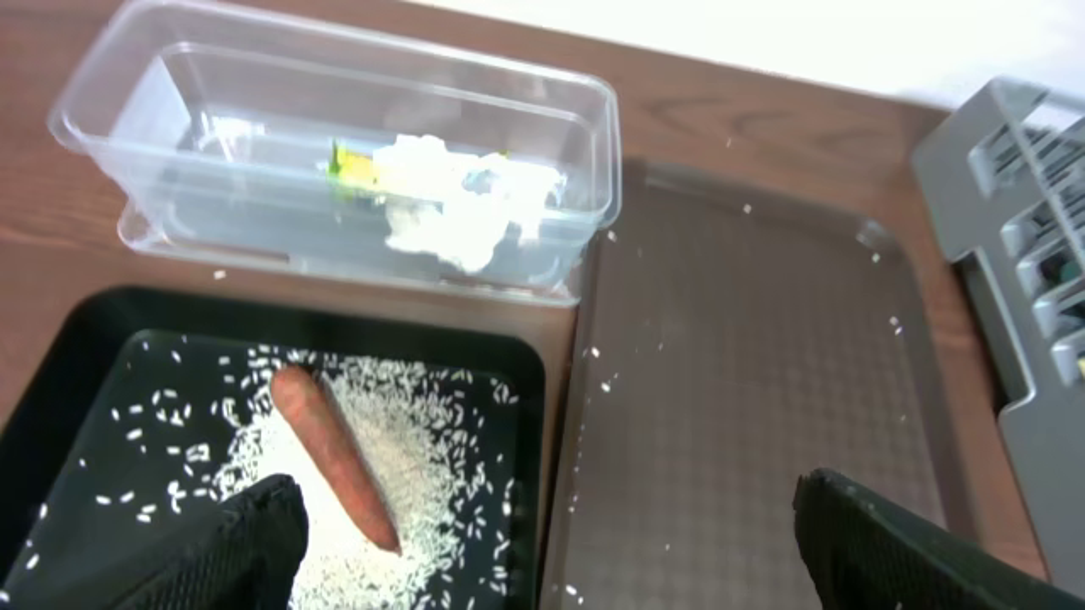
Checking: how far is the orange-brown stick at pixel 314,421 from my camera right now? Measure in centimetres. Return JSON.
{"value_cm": 30.9}
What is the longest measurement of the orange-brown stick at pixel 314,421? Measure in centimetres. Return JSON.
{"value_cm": 12.4}
